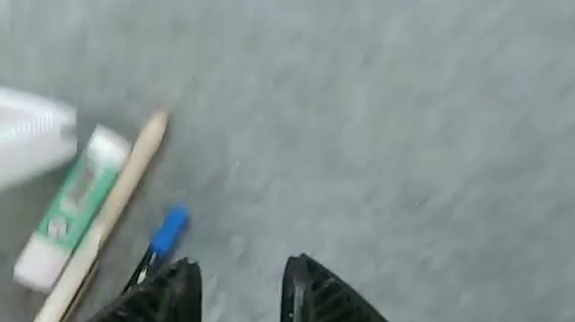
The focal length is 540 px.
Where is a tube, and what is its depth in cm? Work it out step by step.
Pixel: (70, 210)
Edge pixels: (26, 284), (118, 135)
Apparent span = sqrt((118 - 26)^2 + (284 - 135)^2) = 175 px
Physical span ≈ 8.4 cm
Distance = focal length * physical span / apparent span = 540 * 8.4 / 175 = 25.9 cm
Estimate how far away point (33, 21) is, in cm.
27.3
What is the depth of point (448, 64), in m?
0.302
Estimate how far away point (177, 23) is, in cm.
28.3
